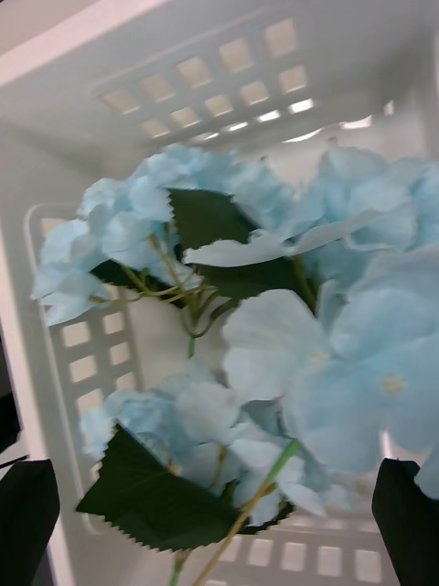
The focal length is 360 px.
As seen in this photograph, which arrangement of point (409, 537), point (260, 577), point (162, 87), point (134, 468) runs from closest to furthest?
point (409, 537)
point (134, 468)
point (162, 87)
point (260, 577)

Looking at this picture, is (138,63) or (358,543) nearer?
(138,63)

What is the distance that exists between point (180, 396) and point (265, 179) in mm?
129

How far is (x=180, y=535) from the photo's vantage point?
0.571ft

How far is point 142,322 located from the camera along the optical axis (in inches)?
11.98

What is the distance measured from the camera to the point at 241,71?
0.204 meters

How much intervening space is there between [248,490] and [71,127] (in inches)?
9.79

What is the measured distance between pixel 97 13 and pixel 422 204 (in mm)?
170

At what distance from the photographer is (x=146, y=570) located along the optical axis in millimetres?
261

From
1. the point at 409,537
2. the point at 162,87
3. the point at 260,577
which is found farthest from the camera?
the point at 260,577

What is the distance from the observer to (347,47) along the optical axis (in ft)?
0.638

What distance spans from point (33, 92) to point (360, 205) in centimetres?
18.3

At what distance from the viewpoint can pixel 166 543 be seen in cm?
17.5

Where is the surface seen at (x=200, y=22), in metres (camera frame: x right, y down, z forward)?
(-0.008, -0.127, 0.166)

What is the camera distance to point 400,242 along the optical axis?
14.3cm

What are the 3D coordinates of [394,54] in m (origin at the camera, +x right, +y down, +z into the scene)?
(0.101, -0.136, 0.202)

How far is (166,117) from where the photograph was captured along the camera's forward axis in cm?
24.1

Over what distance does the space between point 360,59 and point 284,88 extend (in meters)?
0.045

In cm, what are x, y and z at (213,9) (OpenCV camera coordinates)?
(-0.2, -12.8, 16.0)

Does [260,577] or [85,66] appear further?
[260,577]

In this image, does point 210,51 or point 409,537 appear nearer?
point 409,537

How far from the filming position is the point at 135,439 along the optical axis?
17.8 cm
